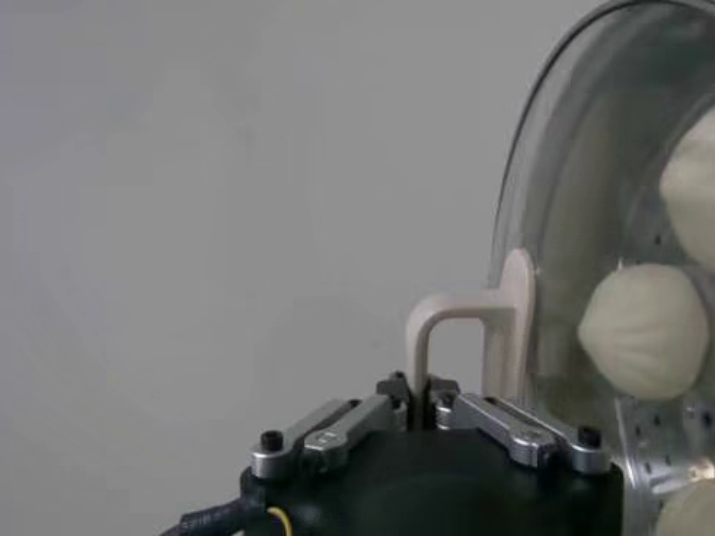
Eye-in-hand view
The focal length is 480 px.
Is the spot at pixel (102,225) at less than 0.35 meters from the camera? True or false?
false
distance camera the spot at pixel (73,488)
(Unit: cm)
about 57.0 centimeters
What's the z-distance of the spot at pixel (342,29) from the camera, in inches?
about 18.9 inches
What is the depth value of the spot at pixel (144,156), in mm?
about 514 millimeters
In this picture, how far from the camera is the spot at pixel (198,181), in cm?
about 51.5 centimeters
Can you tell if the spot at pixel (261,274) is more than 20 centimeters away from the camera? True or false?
true
